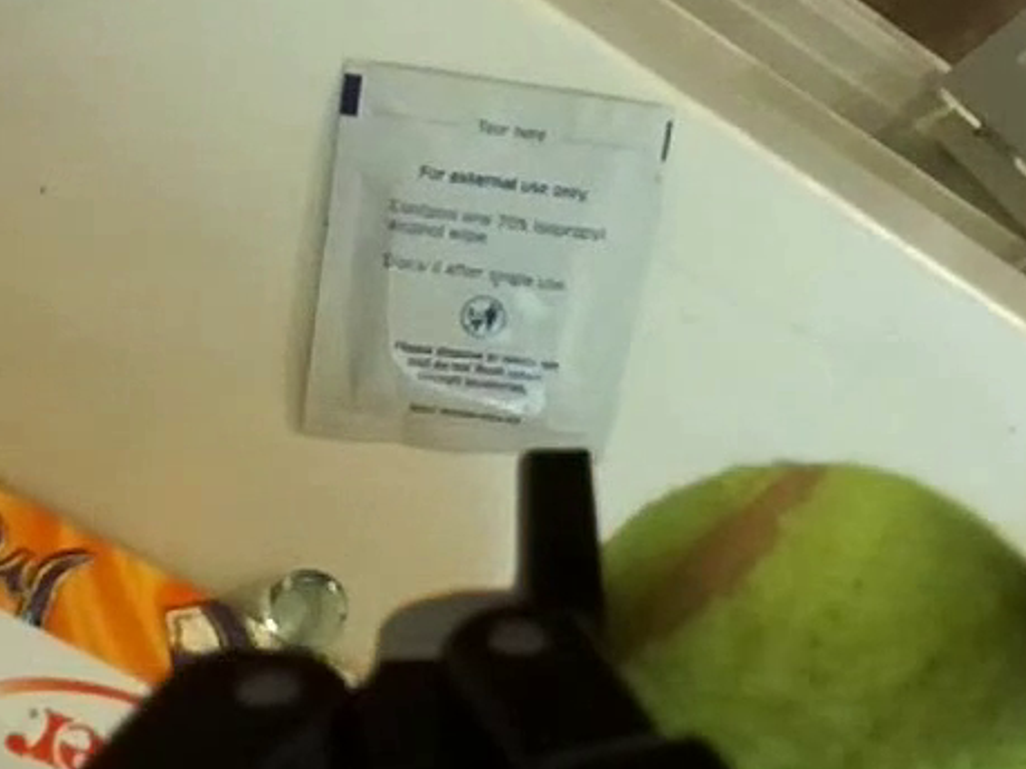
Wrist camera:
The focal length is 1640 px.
How wide is the wipe packet from the gripper's point of view? 6.3 centimeters
camera to the green ball at 825,618 distance pls 15.1 centimeters
How long would a straight line from the wipe packet at 497,175 to the green ball at 825,618 be? 17.7 centimeters
how far away is the wipe packet from the camera in this shot 31.5 centimeters
